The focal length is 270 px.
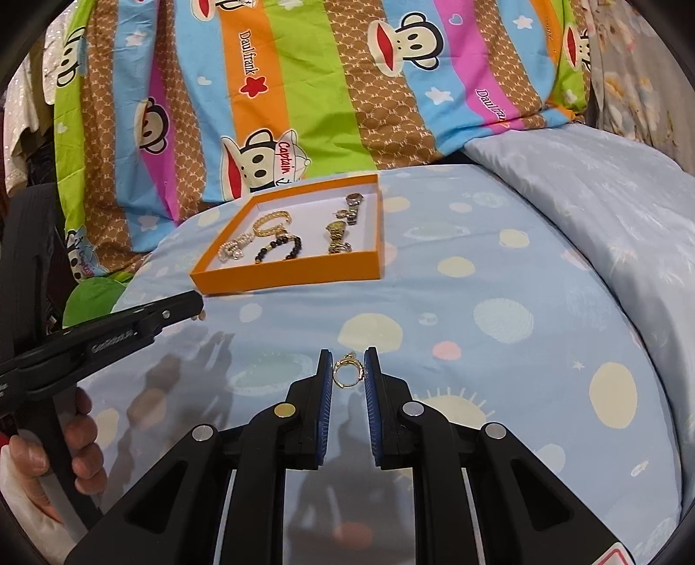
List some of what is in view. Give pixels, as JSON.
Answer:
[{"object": "gold hoop earring", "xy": [346, 370]}]

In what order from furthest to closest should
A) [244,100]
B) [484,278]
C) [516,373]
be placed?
[244,100], [484,278], [516,373]

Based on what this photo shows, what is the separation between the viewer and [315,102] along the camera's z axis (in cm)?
49.2

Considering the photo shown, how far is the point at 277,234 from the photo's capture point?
34.4 cm

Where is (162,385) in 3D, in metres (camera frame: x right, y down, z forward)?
(-0.179, 0.089, 0.201)

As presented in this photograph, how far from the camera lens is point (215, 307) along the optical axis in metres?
0.266

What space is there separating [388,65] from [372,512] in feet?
2.480

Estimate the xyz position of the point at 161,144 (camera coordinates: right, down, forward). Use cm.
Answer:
(-54.4, -42.9, 54.9)

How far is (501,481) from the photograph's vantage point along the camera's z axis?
0.047 m

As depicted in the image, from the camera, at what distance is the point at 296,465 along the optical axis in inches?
2.58

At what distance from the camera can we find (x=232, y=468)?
0.064 metres

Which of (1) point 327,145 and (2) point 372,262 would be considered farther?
(1) point 327,145

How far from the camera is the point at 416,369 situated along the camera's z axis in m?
0.171

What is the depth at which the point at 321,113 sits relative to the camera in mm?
495

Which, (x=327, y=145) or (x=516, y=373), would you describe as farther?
(x=327, y=145)

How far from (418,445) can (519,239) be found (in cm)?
26.3

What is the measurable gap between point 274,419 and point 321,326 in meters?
0.144

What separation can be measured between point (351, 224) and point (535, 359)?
10.02 inches
